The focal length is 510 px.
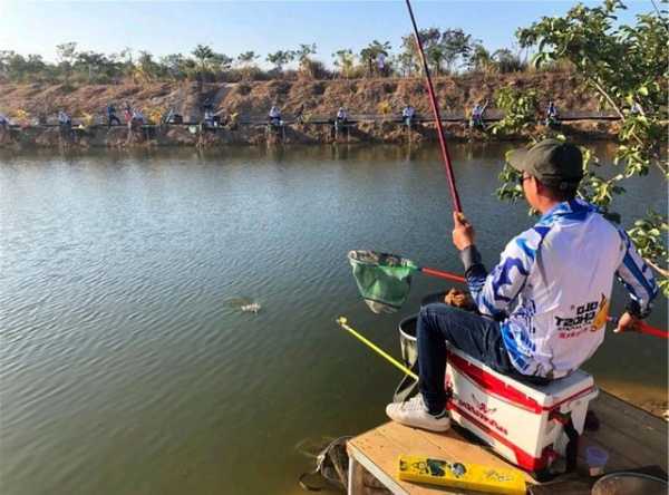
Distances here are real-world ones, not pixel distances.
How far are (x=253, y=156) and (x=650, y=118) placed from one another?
22493mm

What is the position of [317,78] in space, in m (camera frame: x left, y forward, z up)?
(1.24, 36.97, 12.13)

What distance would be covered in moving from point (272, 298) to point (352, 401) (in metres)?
2.87

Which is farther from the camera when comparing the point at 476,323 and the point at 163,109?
the point at 163,109

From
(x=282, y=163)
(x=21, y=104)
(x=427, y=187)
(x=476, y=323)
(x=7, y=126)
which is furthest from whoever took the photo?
(x=21, y=104)

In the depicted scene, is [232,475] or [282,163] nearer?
[232,475]

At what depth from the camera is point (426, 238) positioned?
1050 cm

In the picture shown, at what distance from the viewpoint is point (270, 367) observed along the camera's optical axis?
6.26 meters

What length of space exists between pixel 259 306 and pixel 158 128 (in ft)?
84.7

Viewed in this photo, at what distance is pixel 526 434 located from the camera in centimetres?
281

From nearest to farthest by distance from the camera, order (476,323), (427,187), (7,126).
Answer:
(476,323) → (427,187) → (7,126)

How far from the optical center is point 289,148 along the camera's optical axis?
2786 centimetres

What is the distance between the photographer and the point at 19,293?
27.6 feet

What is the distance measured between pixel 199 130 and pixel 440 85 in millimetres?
15218

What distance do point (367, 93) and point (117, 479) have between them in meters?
31.2

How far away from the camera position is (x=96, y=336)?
7.07m

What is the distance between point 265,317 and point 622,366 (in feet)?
15.1

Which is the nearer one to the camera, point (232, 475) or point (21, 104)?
point (232, 475)

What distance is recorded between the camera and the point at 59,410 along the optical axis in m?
5.62

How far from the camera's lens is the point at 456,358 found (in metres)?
3.22

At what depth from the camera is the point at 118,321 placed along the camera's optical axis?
24.4ft

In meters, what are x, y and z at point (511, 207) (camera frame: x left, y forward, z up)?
(-4.08, 11.90, 0.91)

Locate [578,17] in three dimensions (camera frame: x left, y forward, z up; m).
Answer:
(-1.94, 4.09, 1.83)
